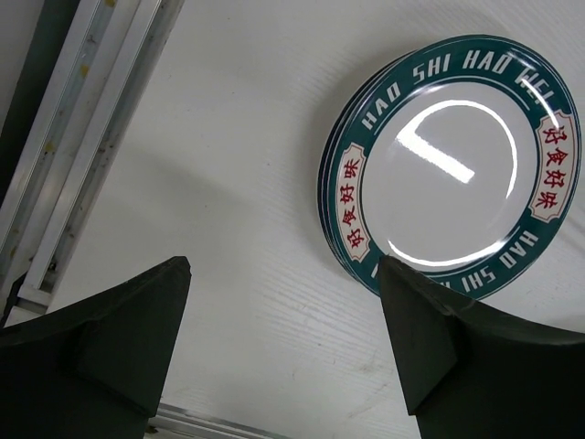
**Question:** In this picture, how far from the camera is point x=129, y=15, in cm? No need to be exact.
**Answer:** About 20 centimetres.

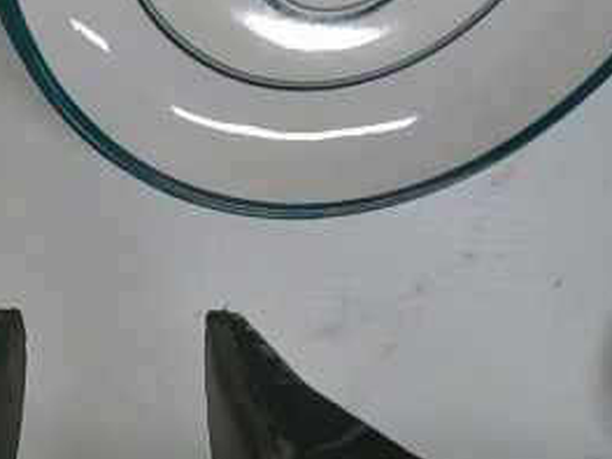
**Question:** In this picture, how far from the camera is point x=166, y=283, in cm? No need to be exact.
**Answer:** About 29 centimetres.

